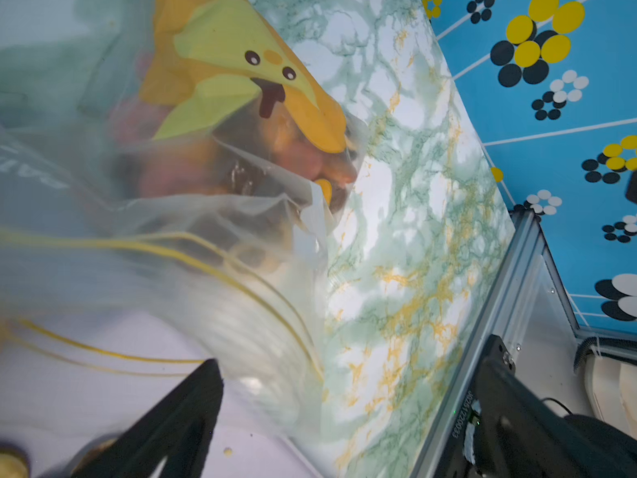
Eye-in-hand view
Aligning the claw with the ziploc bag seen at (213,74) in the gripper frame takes 3.2 in to the left and 3.4 in up.
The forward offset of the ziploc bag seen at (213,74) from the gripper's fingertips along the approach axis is 5.1 in.
